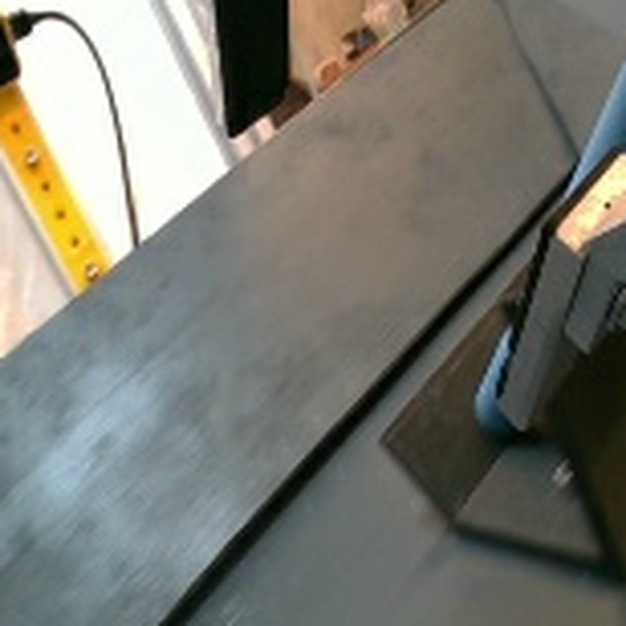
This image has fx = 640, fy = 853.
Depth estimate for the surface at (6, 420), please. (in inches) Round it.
16 inches

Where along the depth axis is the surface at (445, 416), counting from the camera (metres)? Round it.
0.27 metres

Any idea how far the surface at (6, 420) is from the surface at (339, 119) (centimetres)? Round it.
31 centimetres

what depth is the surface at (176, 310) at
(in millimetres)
450 millimetres

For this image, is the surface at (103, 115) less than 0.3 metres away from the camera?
Nope

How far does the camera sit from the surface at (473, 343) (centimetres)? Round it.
28 centimetres

